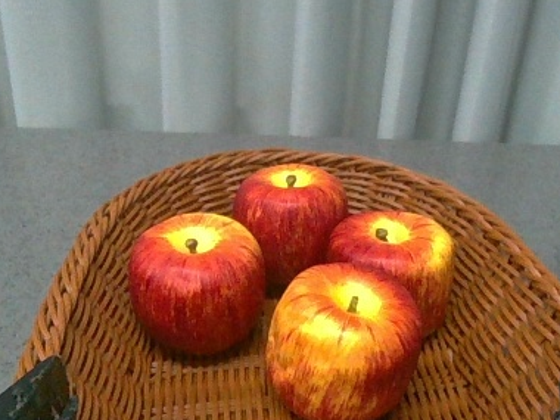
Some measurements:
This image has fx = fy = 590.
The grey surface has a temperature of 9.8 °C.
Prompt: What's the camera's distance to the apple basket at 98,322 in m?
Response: 0.275m.

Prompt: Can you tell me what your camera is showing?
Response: Four red and yellow apples sit in a brown wicker basket on a grey surface, with pale hanging fabric behind.

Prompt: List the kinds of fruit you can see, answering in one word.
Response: Apples

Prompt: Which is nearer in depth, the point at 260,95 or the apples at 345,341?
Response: The apples at 345,341.

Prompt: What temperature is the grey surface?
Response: 9.8 °C

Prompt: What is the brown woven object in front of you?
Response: It is a wicker basket.

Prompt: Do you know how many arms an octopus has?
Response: Eight arms

